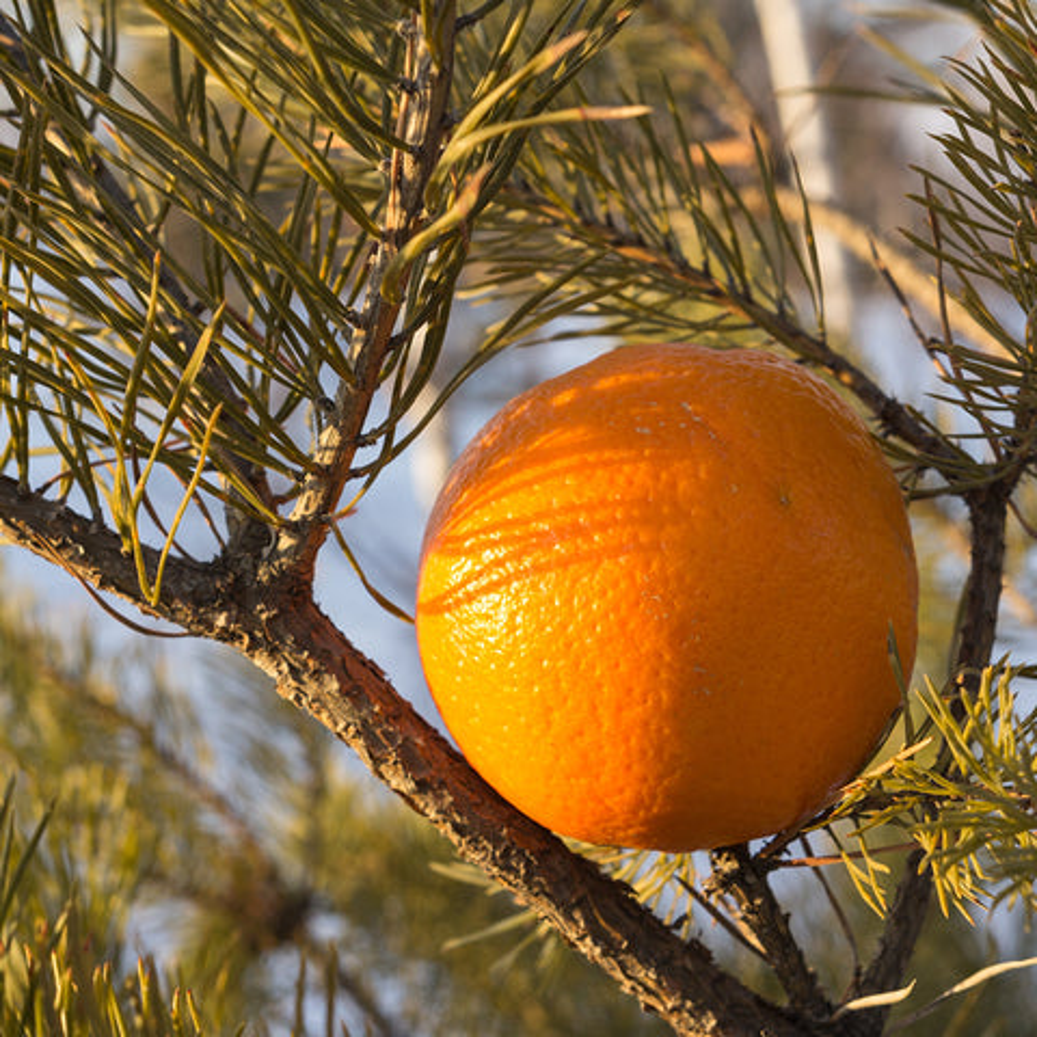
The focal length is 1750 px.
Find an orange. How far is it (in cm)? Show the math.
Location: (670, 597)
Edges: (549, 826), (791, 364)
Apparent size = √((791 − 549)² + (826 − 364)²) = 522 px
Physical size ≈ 7.9 cm
Depth = focal length × physical size / apparent size = 1750 × 7.9 / 522 = 26.5 cm
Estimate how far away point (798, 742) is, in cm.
26.1
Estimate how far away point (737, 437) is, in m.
0.27
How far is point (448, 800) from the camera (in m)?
0.28
